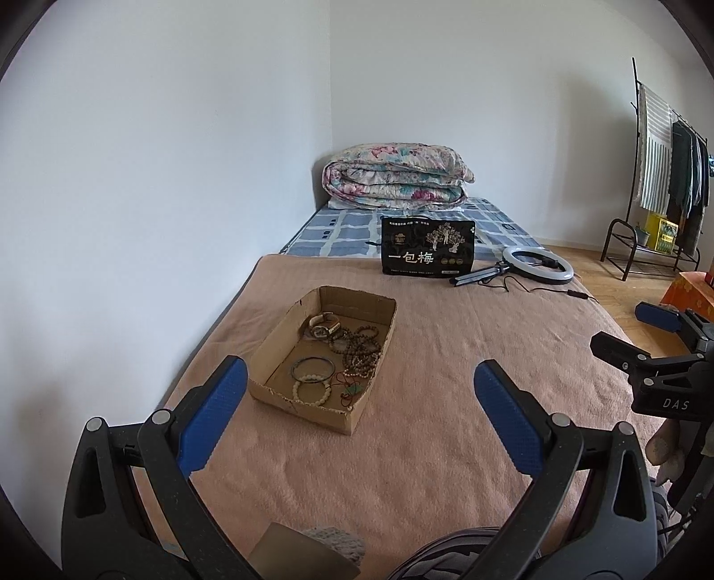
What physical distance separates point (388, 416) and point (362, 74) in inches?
71.20

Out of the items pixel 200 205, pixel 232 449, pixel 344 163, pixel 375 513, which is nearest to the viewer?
pixel 375 513

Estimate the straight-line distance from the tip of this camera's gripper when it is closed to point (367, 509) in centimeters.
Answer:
24.8

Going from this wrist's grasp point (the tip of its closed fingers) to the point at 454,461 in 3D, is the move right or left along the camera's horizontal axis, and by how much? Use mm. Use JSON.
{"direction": "right", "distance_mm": 123}

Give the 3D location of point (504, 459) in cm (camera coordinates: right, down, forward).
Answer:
(19.1, 23.4, 26.6)

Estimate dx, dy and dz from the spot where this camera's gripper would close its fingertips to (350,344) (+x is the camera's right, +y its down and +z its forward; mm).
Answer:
(-12, 74, 336)

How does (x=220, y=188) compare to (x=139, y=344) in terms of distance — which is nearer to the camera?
(x=139, y=344)

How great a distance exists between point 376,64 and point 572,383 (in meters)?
1.848

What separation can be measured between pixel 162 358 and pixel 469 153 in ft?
6.138

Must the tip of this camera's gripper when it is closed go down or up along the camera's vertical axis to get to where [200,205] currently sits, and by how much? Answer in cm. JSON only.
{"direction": "up", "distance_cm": 18.6}

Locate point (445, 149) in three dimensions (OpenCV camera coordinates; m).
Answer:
(0.426, -0.639, 1.181)

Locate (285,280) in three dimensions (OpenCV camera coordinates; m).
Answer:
(-0.184, -0.001, 0.687)

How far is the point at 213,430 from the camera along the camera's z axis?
0.078m

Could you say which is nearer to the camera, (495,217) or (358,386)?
(358,386)

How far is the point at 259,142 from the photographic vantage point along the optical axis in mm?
685

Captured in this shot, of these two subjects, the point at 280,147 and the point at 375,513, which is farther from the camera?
the point at 280,147

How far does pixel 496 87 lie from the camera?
1303 millimetres

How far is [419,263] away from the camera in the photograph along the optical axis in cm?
67.8

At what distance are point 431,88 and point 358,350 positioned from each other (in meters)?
1.687

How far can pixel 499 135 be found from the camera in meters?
1.469

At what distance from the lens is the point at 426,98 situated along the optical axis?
142.2 cm

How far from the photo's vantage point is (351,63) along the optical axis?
134.1 cm

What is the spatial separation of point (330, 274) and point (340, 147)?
49.22 inches

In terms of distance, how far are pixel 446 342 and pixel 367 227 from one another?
0.698m

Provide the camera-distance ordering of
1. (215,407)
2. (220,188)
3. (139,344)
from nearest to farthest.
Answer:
(215,407) → (139,344) → (220,188)

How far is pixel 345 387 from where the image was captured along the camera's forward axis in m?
0.392

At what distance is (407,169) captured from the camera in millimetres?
1207
